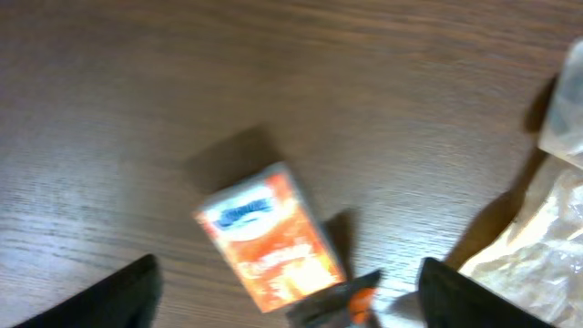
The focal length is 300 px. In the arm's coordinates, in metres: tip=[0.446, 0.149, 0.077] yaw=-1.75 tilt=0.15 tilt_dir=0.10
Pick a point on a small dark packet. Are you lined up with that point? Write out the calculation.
Small dark packet: pixel (334, 308)
Where the gripper would land: (293, 202)
Gap right in the image ~ 0.028 m
Gap up in the image ~ -0.092 m
Image right, in the arm's axes = (cos(yaw), sin(yaw)) = (cos(-1.75), sin(-1.75)) = (-0.178, -0.984)
Image up, in the arm's axes = (-sin(yaw), cos(yaw)) = (0.984, -0.178)
Move = gap right * image right + gap up * image up = 0.028 * (-0.178, -0.984) + (-0.092) * (0.984, -0.178) = (-0.096, -0.011) m
Target = tip + move = (0.446, 0.149) + (-0.096, -0.011) = (0.350, 0.138) m
Distance to move = sqrt((-0.096)**2 + (-0.011)**2) = 0.097 m
Lined up (within 0.02 m)? 0.097 >= 0.02, so no
